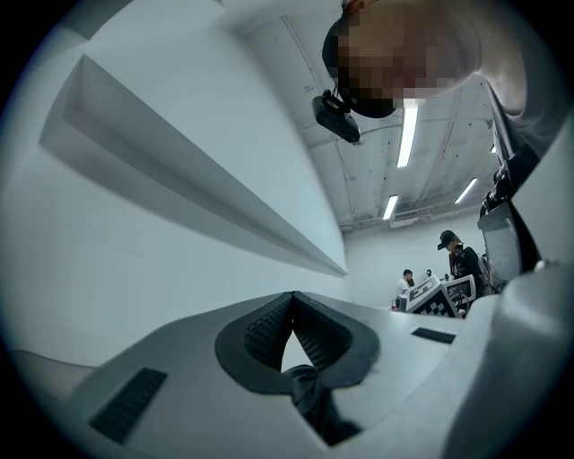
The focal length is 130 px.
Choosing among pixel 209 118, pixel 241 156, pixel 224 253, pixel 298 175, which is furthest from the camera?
pixel 298 175

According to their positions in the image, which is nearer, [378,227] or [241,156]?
[241,156]

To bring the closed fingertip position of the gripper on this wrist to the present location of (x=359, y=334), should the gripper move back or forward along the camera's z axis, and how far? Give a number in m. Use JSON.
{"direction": "back", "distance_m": 0.061}

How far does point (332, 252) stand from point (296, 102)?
191.6cm

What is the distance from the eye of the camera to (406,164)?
5.321 ft

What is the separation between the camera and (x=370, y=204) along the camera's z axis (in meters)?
3.400

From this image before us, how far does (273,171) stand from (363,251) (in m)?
4.674

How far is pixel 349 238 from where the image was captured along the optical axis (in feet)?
15.279

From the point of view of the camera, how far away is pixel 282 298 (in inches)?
3.83

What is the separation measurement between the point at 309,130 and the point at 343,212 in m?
2.473

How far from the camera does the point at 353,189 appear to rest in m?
2.882

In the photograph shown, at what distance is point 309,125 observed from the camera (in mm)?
1492

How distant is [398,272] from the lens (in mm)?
3566

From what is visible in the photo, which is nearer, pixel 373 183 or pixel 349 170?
pixel 349 170

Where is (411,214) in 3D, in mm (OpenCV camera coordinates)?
(4068, -454, 3557)

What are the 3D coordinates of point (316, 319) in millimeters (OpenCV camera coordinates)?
(18, 59, 77)

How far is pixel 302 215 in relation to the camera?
0.869 meters

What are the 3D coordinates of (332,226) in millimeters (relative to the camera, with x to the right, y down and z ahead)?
(804, -37, 2392)

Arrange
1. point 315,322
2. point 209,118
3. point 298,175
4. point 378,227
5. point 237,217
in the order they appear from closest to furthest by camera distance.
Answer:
point 315,322
point 209,118
point 237,217
point 298,175
point 378,227

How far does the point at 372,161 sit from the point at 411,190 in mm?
2005

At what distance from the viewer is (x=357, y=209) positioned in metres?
3.597

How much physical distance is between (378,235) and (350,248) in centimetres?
112.7

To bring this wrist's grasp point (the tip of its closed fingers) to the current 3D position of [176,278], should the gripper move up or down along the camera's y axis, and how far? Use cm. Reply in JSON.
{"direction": "down", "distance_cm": 8.0}

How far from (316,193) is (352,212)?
2.488 m

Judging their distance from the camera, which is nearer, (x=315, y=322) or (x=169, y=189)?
(x=315, y=322)

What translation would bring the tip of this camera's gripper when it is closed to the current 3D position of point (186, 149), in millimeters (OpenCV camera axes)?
(-254, -247, 147)

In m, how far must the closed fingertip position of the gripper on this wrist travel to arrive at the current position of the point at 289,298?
0.015
